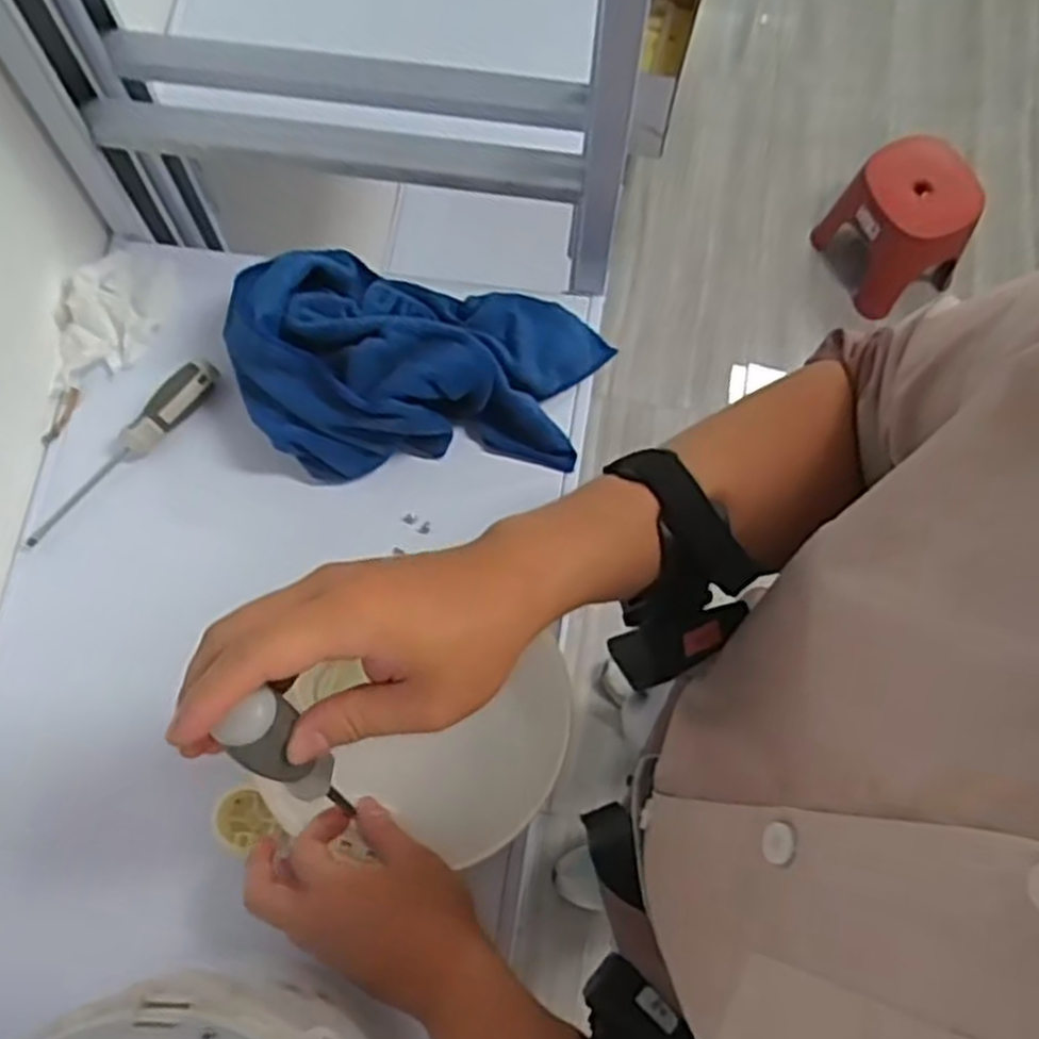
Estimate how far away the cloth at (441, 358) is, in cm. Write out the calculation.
Edges: (238, 273), (606, 363)
Physical span ≈ 27.5 cm
Span in the image = sqrt((606 - 238)^2 + (363 - 273)^2) = 379 px
Focal length ≈ 850 px
Depth = focal length * physical span / span in the image = 850 * 27.5 / 379 = 61.7 cm
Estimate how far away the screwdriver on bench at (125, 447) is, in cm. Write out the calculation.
Edges: (23, 547), (217, 368)
Physical span ≈ 19.7 cm
Span in the image = sqrt((217 - 23)^2 + (547 - 368)^2) = 264 px
Depth = focal length * physical span / span in the image = 850 * 19.7 / 264 = 63.4 cm
